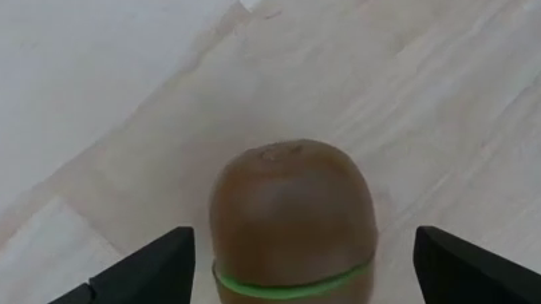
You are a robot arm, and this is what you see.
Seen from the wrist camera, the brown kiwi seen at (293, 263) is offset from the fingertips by 4mm left.
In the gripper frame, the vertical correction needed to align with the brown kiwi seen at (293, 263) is 7mm down.
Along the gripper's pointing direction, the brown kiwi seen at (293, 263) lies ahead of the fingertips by 5mm.
